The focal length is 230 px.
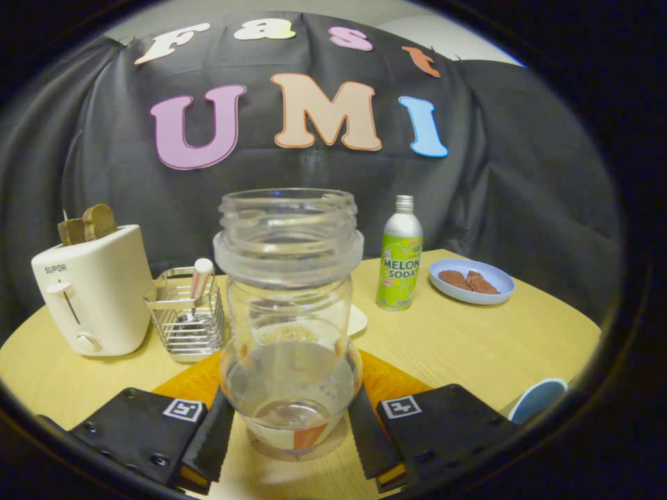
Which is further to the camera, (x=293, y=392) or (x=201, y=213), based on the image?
(x=201, y=213)

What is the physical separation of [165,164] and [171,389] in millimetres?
659

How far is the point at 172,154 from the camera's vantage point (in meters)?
0.46

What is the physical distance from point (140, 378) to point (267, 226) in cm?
24.5

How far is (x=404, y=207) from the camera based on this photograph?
30.5 cm

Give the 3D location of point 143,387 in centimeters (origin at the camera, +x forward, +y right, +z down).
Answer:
(12.2, -18.0, 15.8)

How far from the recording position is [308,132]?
585 millimetres

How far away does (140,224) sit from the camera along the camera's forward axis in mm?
476

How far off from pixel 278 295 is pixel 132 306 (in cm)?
26.2

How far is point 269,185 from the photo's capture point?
59.3 centimetres

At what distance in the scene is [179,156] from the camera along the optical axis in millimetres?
474

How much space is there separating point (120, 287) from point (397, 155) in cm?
81.7

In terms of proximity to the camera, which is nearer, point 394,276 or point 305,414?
point 305,414

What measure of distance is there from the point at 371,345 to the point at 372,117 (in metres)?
0.75

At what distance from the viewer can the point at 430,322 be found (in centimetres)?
30.6

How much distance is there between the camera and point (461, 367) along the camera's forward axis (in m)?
0.21

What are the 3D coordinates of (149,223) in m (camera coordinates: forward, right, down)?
(0.489, -0.515, -0.097)

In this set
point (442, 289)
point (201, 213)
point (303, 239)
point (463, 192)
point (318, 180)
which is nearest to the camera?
point (303, 239)

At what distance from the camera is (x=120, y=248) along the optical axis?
18.9 cm

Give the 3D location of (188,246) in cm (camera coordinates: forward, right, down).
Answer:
(55.2, -40.7, -1.7)

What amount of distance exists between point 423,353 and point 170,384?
265 mm

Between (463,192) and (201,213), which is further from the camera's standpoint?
(463,192)

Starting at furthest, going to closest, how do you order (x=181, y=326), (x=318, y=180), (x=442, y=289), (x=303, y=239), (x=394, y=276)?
(x=318, y=180), (x=442, y=289), (x=394, y=276), (x=181, y=326), (x=303, y=239)
